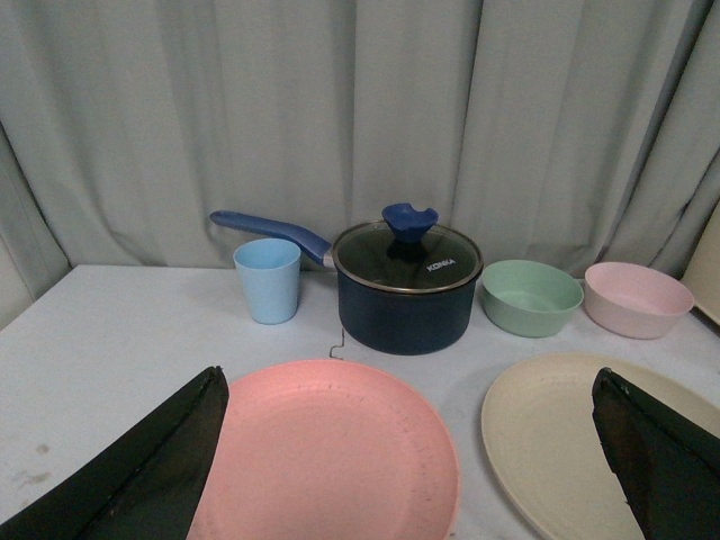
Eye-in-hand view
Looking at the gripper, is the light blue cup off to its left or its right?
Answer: left
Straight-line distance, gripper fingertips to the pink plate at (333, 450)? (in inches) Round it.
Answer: approximately 12 inches
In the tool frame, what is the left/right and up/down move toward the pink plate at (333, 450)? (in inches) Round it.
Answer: left by 1 inch; down by 10 inches
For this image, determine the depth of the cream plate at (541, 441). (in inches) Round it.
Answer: approximately 16 inches
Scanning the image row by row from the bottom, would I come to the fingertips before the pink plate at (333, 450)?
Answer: no
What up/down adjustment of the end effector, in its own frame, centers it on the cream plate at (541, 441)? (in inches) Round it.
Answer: down by 10 inches
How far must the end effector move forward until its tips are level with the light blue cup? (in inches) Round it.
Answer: approximately 14 inches
